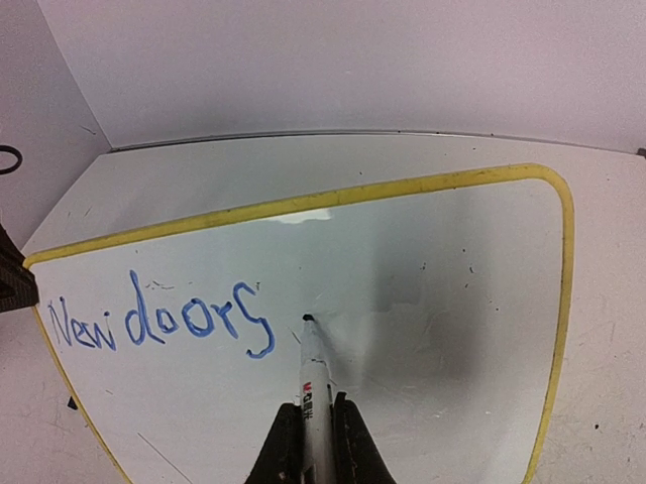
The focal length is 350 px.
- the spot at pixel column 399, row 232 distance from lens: 5 inches
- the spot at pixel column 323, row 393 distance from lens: 4 inches
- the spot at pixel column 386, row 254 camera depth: 5 inches
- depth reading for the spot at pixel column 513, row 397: 6 inches
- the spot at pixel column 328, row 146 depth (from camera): 20 inches
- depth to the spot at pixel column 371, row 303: 5 inches
